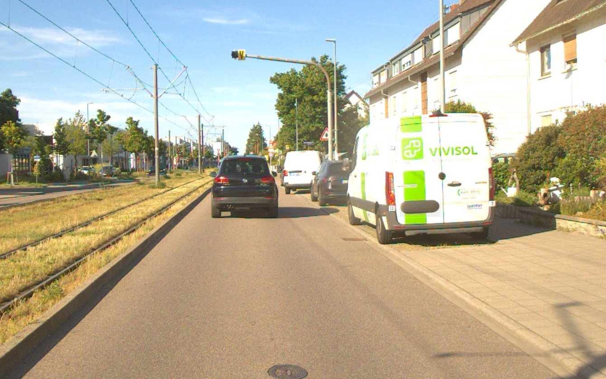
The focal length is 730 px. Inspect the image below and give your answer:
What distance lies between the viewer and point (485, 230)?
13.7 meters

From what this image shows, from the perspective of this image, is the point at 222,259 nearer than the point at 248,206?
Yes

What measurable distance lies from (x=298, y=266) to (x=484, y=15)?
32332 mm

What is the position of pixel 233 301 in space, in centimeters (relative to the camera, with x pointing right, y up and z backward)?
(-78, -119, -820)

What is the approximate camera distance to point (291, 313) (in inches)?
301

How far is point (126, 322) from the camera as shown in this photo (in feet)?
23.1

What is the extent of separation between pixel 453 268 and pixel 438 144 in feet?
10.3

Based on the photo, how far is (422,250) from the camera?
12.4 metres

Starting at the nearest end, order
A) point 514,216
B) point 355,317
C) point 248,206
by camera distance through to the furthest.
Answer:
point 355,317 → point 514,216 → point 248,206

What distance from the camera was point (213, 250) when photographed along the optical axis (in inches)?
506

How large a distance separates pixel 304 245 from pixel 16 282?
572cm

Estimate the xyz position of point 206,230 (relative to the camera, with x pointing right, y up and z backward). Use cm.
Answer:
(-216, -87, -1633)

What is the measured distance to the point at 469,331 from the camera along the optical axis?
273 inches

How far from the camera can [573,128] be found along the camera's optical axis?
19948 mm

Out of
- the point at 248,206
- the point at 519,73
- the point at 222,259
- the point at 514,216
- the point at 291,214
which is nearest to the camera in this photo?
the point at 222,259

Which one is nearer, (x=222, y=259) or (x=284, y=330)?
(x=284, y=330)

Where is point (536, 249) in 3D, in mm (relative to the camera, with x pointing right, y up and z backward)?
(3683, -902, -11848)

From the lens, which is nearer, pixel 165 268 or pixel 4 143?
pixel 165 268

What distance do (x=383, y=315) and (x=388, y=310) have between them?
0.78ft

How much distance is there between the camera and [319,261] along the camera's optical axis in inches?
450

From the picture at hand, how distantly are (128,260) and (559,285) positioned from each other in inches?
233

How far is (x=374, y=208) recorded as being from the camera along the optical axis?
48.0ft

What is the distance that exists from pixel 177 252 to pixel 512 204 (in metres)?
9.61
